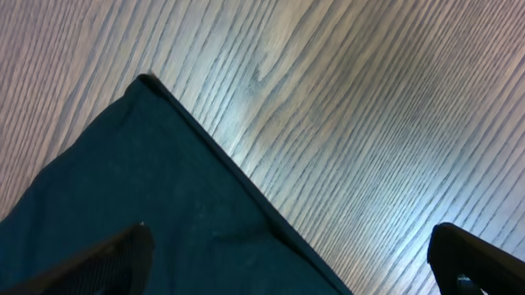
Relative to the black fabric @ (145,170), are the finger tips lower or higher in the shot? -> Lower.
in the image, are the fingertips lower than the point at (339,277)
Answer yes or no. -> No.
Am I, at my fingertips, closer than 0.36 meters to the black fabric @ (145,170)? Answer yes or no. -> Yes.
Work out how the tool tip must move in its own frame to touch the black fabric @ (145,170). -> 0.114 meters to the left / 0.055 meters down / 0.124 meters forward.
